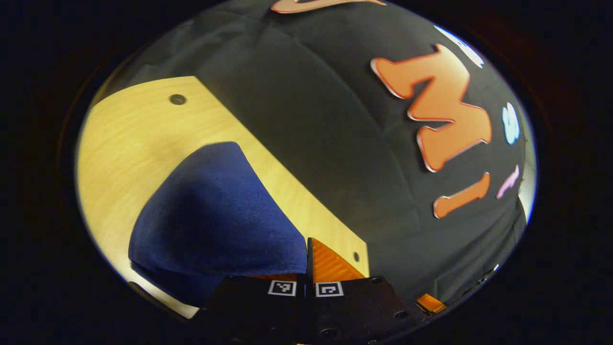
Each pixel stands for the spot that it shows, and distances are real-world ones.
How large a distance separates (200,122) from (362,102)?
46.5 cm

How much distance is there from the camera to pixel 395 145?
354 millimetres

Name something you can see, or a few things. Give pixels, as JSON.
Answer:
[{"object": "wooden table", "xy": [134, 134]}, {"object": "dark blue jeans", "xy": [216, 215]}, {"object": "tabletop", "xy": [178, 99]}]

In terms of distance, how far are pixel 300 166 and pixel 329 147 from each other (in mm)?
129

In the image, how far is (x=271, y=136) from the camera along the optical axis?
456 millimetres

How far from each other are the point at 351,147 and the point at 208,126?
438 mm

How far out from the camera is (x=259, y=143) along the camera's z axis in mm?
509

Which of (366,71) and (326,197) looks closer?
(366,71)

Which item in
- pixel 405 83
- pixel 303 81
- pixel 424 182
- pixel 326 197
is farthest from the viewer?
pixel 326 197

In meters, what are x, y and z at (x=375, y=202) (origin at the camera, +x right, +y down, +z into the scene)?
(0.255, 0.112, 0.516)

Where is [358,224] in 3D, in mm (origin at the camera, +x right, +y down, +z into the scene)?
(242, 253, 646)

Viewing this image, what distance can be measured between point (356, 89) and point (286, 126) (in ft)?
0.726

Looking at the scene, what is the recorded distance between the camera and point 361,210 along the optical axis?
0.574 m

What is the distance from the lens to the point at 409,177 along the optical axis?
1.307 ft

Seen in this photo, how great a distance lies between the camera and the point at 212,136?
0.384 metres

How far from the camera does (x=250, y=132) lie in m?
0.474

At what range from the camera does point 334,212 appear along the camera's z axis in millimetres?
635

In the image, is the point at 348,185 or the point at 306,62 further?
the point at 348,185
